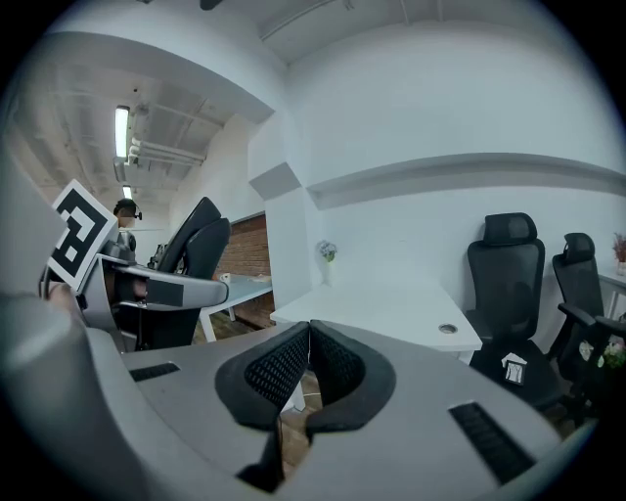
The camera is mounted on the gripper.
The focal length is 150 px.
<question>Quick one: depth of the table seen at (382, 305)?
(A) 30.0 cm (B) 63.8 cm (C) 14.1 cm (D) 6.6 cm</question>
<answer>(B)</answer>
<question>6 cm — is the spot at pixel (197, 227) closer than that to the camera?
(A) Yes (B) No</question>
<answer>(B)</answer>
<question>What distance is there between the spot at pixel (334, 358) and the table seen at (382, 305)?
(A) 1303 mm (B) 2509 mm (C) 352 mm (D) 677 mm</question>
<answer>(D)</answer>
